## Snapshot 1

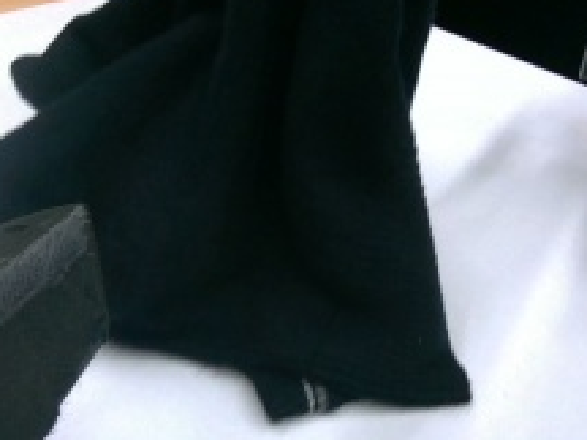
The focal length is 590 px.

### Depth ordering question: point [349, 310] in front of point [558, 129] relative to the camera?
yes

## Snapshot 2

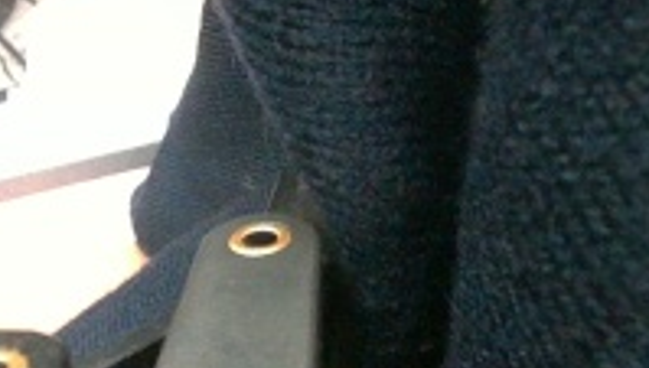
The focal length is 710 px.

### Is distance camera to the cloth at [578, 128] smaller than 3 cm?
no

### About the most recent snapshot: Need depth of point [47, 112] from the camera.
Estimated at 36.4 cm.

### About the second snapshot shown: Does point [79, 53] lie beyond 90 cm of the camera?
no

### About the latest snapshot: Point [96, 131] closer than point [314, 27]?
no

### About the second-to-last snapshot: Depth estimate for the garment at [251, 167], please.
Its depth is about 20.8 cm.

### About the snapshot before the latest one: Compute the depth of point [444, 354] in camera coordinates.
Close to 23.2 cm.

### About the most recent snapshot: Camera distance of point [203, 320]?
I'd say 6.7 cm.

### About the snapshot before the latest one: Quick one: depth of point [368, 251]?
Roughly 21.3 cm from the viewpoint.

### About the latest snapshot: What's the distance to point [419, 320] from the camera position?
Roughly 7.5 cm from the viewpoint.

